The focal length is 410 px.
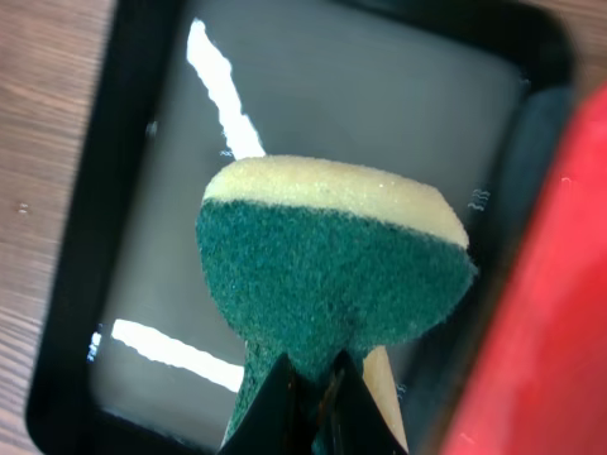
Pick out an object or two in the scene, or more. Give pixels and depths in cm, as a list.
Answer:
- green-and-yellow sponge [335, 271]: 8.8 cm
- dark metal tray [329, 89]: 20.2 cm

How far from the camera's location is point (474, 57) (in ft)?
0.62

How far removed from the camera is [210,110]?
213mm

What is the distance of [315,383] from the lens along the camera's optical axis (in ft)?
0.28

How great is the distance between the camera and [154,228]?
0.23m

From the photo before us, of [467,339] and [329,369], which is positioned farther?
[467,339]

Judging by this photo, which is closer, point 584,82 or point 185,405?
point 584,82

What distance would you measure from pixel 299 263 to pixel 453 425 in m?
0.18

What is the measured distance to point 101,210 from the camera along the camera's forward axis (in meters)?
0.21

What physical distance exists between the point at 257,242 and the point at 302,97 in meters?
0.14

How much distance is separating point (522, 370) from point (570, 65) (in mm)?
148

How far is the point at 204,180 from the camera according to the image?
21.9cm

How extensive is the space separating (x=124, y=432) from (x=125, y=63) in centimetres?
20.4

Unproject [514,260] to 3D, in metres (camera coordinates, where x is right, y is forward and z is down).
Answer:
(0.103, 0.197, 0.016)

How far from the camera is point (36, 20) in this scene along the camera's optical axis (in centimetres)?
22.5

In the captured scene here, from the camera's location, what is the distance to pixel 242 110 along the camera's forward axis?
0.21 meters

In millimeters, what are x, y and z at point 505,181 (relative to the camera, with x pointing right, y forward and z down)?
(96, 192, -22)

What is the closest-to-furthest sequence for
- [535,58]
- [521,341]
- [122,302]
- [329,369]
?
[329,369] → [535,58] → [521,341] → [122,302]
